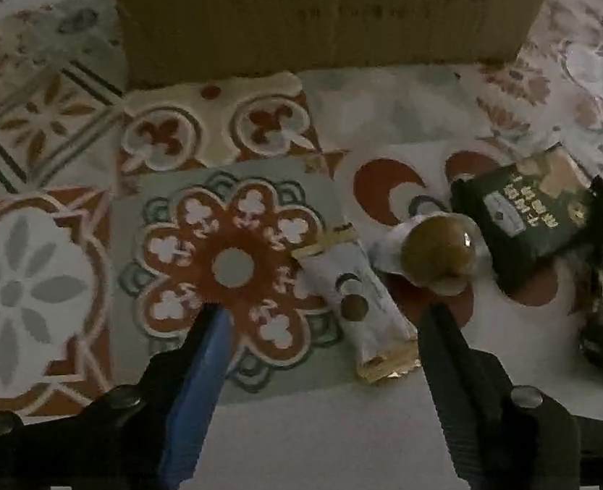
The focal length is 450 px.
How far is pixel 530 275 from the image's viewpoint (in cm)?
16.3

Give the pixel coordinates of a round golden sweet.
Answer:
[439,251]

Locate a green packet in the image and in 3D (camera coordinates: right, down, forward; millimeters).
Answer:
(533, 215), at (94, -10, 164)

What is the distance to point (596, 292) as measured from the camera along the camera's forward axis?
0.148m

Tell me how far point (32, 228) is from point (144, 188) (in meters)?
0.052

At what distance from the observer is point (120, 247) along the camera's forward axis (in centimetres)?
16.1

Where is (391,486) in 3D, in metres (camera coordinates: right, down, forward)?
(0.027, 0.076, 0.122)

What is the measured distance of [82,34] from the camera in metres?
0.238

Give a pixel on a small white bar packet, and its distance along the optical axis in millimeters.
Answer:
(363, 305), 144 millimeters

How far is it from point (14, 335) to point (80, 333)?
0.095 ft

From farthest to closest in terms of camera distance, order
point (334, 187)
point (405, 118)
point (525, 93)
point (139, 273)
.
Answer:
point (525, 93) > point (405, 118) > point (334, 187) > point (139, 273)

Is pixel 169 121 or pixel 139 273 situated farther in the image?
pixel 169 121

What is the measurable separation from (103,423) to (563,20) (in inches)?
15.80

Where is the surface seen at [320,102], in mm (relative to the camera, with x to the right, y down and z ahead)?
(9, -69, 210)

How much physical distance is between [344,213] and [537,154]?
111mm

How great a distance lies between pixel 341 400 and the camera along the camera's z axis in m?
0.137

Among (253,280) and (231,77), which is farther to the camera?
(231,77)

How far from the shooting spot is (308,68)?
0.219 metres

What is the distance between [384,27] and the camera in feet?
0.666

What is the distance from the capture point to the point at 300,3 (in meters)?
0.182
